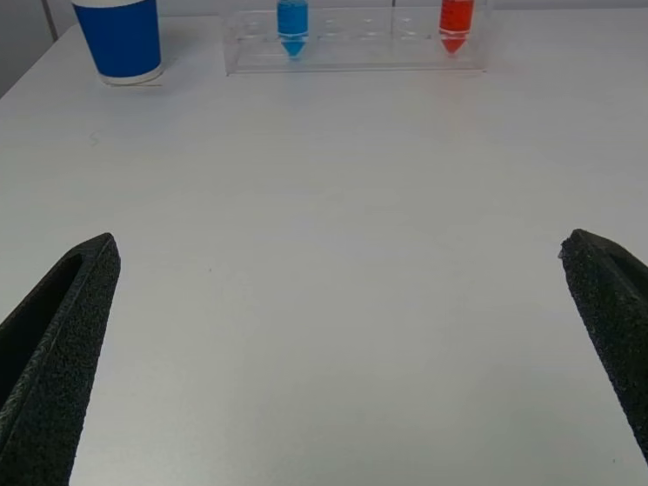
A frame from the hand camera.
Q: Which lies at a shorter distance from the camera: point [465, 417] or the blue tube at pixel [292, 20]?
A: point [465, 417]
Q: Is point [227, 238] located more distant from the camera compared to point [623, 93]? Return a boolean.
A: false
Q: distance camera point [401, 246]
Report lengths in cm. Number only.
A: 33.9
